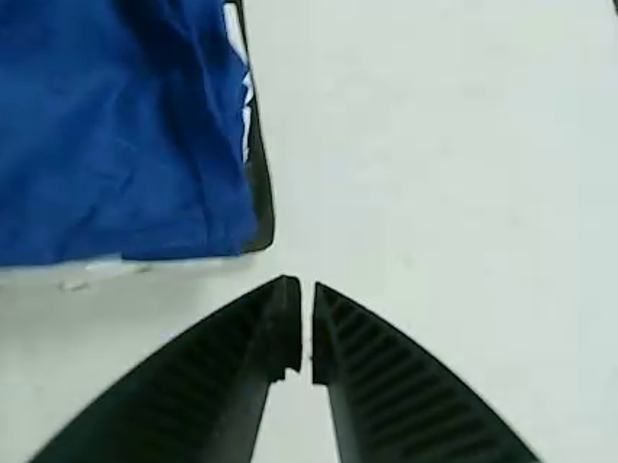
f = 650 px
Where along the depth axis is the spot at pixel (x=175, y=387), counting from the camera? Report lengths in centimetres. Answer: About 10.1 cm
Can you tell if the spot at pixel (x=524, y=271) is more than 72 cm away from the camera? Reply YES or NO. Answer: NO
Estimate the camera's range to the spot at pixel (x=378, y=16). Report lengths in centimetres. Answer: About 35.9 cm
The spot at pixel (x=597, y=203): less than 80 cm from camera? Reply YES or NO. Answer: YES
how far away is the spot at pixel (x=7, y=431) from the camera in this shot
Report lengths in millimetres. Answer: About 286 mm
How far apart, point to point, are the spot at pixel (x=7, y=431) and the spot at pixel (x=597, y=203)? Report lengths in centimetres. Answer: About 32.7 cm
